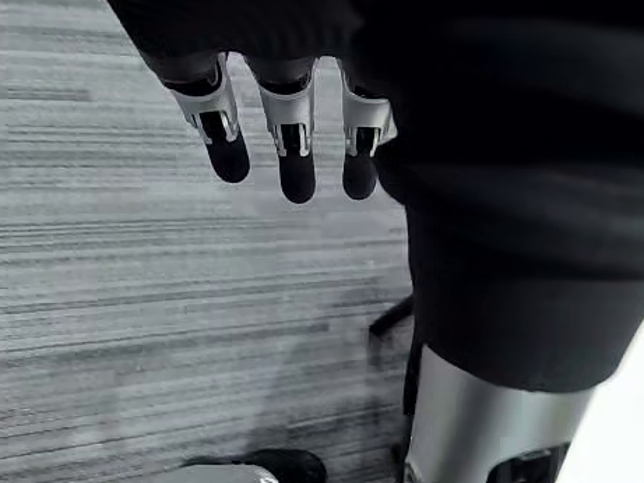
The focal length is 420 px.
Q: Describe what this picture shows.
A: A close view of a black and silver robot hand above a grey streaked floor, with a few dark and silver objects partly in view near the bottom.
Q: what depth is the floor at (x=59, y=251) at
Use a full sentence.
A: Along the camera's viewing axis, the floor at (x=59, y=251) is 66.3 cm out.
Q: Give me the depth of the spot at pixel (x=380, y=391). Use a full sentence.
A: Along the camera's viewing axis, the spot at pixel (x=380, y=391) is 64.6 cm out.
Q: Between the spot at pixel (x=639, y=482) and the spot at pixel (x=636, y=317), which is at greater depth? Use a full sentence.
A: Between the spot at pixel (x=639, y=482) and the spot at pixel (x=636, y=317), the more distant from the lens is the spot at pixel (x=639, y=482).
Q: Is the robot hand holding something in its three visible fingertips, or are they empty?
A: The three visible fingertips are empty.
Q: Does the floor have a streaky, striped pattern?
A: Yes, the floor has a streaky, striped pattern.
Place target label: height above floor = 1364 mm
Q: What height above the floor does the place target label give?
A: The label gives a height of 1364 mm above the floor.
